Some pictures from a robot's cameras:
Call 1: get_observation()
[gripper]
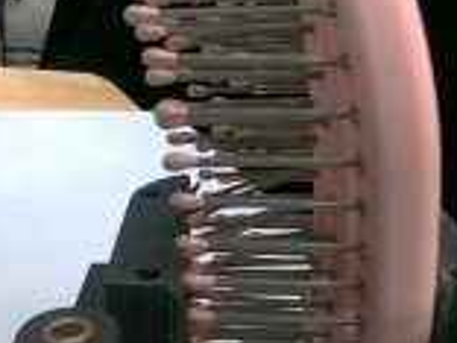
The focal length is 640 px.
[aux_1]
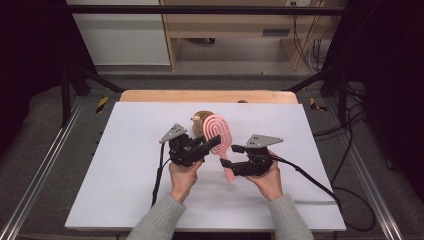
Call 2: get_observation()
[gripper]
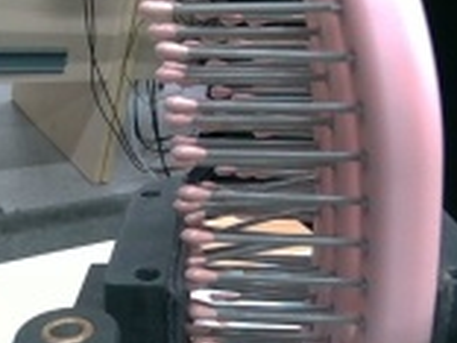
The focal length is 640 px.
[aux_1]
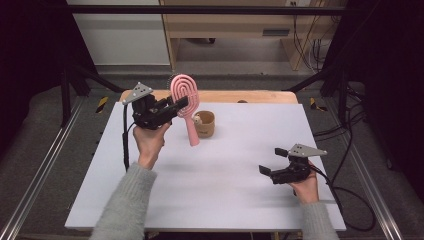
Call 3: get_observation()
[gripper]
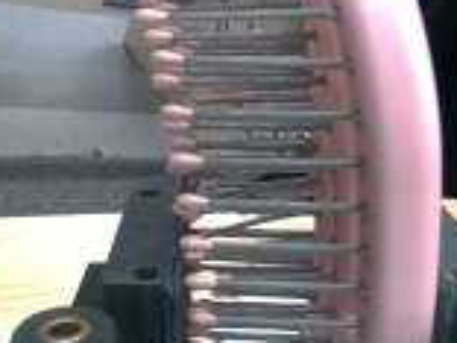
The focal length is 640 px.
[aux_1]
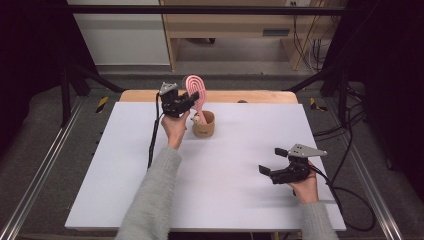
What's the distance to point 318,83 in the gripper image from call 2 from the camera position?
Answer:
84 millimetres
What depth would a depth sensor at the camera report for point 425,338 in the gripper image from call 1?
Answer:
77 millimetres
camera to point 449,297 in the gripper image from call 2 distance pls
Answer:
78 millimetres
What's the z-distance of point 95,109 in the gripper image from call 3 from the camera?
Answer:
1680 millimetres
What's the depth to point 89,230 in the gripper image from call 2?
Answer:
1638 millimetres
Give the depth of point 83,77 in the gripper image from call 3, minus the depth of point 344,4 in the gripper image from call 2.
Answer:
1728 millimetres
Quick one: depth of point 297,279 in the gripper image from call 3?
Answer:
87 millimetres
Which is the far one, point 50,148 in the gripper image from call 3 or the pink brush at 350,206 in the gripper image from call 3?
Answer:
point 50,148 in the gripper image from call 3
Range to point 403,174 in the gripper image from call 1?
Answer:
73 millimetres
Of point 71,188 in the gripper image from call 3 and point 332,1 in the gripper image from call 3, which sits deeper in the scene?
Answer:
point 71,188 in the gripper image from call 3
